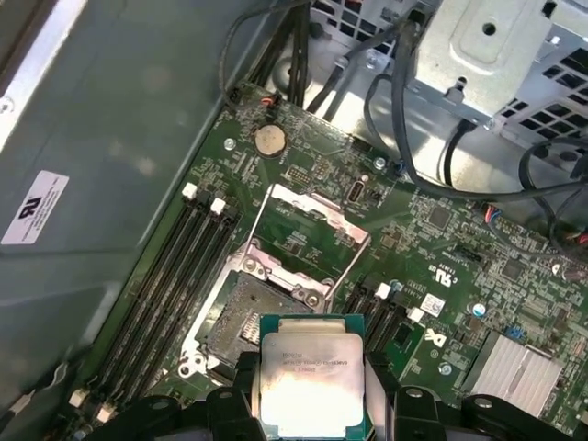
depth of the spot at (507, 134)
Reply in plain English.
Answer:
The spot at (507, 134) lies at roughly 25.6 centimeters from the camera.
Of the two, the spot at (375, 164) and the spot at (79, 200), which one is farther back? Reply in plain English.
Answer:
Of the spot at (375, 164) and the spot at (79, 200), the one sitting further away is the spot at (375, 164).
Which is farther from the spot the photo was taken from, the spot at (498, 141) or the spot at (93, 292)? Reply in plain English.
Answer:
Seen from the camera, of the spot at (498, 141) and the spot at (93, 292) the further one is the spot at (498, 141).
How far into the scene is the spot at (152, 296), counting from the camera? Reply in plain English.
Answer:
The z-distance from the camera to the spot at (152, 296) is 23.9 centimeters.
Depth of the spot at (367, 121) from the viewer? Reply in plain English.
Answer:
Along the camera's viewing axis, the spot at (367, 121) is 25.0 centimeters out.
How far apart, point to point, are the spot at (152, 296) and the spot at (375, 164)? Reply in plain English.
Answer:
Measured in 3D, the distance from the spot at (152, 296) to the spot at (375, 164) is 17.1 centimeters.
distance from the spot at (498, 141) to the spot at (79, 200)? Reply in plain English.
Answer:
A straight line from the spot at (498, 141) to the spot at (79, 200) would be 26.2 centimeters long.
